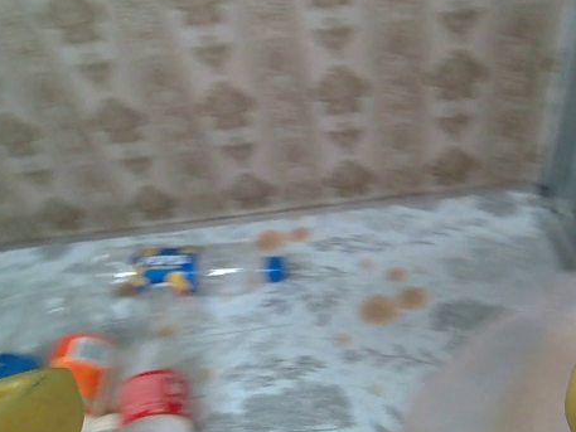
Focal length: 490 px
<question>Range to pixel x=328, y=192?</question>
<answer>697 millimeters</answer>
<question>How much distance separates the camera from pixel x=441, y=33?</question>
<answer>544 millimeters</answer>
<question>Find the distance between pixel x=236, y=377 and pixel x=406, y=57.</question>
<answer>403 millimeters</answer>
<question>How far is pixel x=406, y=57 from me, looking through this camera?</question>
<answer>564 millimeters</answer>
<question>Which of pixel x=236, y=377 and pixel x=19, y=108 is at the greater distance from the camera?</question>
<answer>pixel x=19, y=108</answer>
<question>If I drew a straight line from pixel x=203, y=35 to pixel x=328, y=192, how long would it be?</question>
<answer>269 millimeters</answer>
